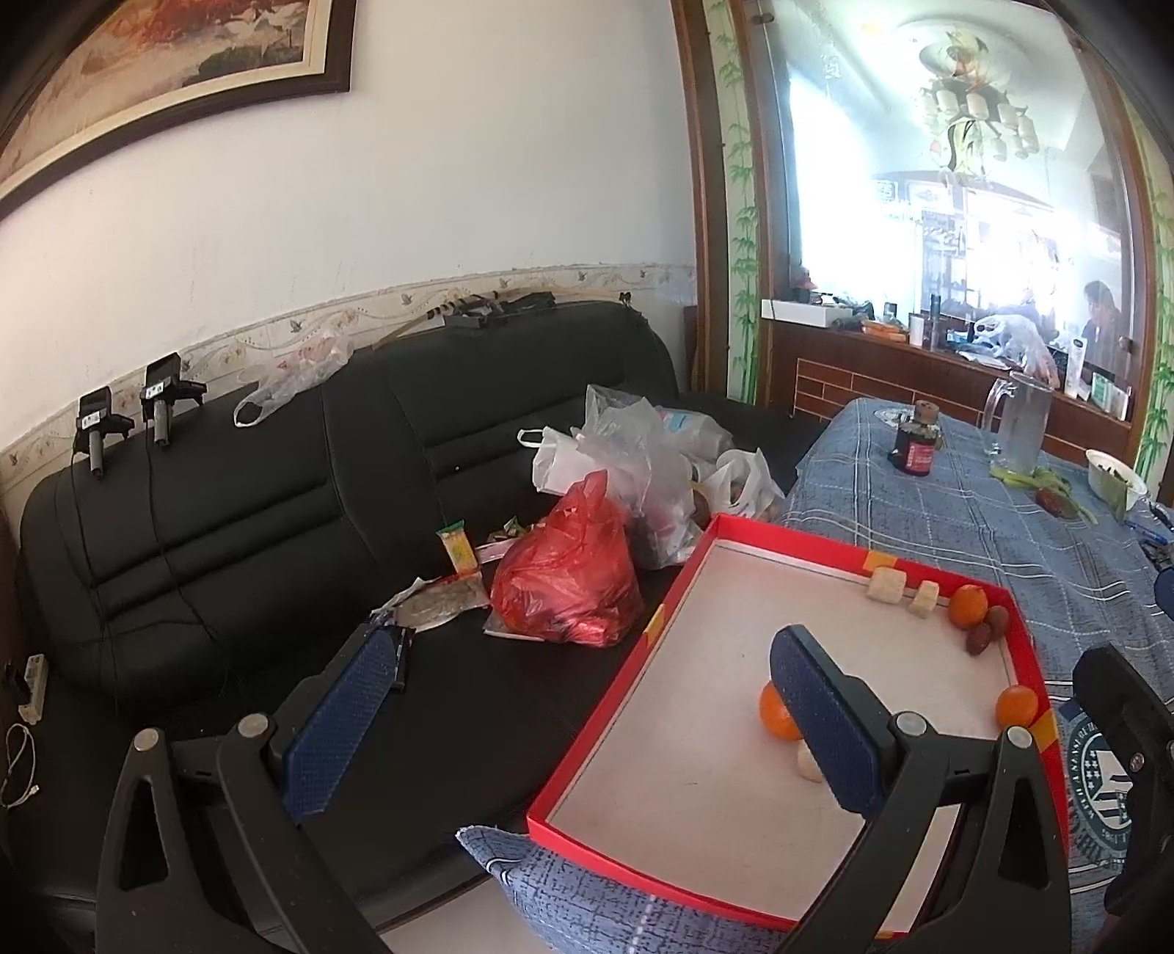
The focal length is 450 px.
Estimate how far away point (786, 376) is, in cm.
127.9
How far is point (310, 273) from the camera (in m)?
0.83
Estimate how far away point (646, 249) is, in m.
1.49
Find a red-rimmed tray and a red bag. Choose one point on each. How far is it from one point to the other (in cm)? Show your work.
Red-rimmed tray: at (674, 796), depth ≈ 16.2 cm
Red bag: at (564, 584), depth ≈ 63.9 cm
Offset across the image ≈ 6.5 cm
Depth offset = 63.9 − 16.2 = 47.7 cm
Total distance = √(offset across the image² + depth offset²) = √(6.5² + 47.7²) = 48.1 cm
